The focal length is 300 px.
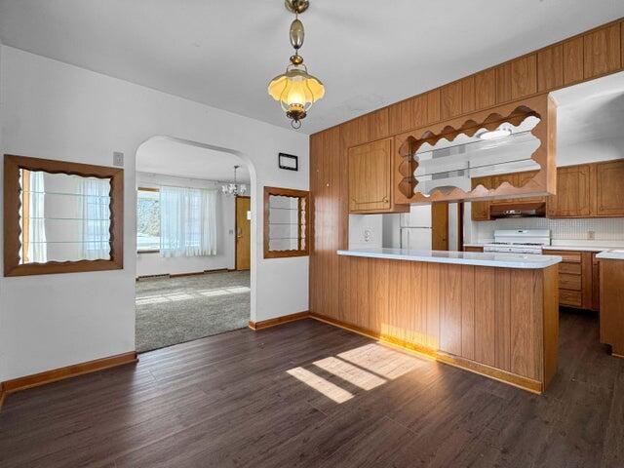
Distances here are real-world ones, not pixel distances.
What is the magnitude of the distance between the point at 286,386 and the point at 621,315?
3177 mm

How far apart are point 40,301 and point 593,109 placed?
588 centimetres

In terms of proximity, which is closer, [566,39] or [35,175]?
[566,39]

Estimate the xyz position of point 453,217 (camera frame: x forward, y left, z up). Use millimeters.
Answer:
(6047, -2888, 328)

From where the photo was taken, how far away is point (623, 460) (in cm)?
155

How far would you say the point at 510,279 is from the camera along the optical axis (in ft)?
7.73

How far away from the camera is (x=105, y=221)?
2.80 meters

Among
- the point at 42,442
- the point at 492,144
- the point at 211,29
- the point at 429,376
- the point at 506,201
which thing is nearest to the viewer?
the point at 42,442

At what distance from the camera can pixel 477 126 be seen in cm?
271

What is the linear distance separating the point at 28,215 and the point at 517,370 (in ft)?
15.5

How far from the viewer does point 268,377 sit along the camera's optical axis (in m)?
2.45

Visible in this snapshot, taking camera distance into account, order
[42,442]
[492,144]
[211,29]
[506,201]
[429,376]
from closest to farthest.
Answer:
1. [42,442]
2. [211,29]
3. [429,376]
4. [492,144]
5. [506,201]

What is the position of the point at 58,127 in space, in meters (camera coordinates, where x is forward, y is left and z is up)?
(2.43, 2.08, 0.87)

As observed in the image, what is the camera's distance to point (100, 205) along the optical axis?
114 inches

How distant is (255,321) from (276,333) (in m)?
0.32

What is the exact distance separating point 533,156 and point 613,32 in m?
0.86

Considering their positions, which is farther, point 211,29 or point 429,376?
point 429,376

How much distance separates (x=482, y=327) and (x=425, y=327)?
52 cm

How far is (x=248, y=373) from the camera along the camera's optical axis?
2520 mm

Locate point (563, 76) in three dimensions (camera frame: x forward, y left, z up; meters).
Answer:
(2.19, -1.85, 1.16)

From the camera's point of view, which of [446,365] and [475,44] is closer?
[475,44]

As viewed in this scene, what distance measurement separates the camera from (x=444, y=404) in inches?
81.4

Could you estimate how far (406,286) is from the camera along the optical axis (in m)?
3.08
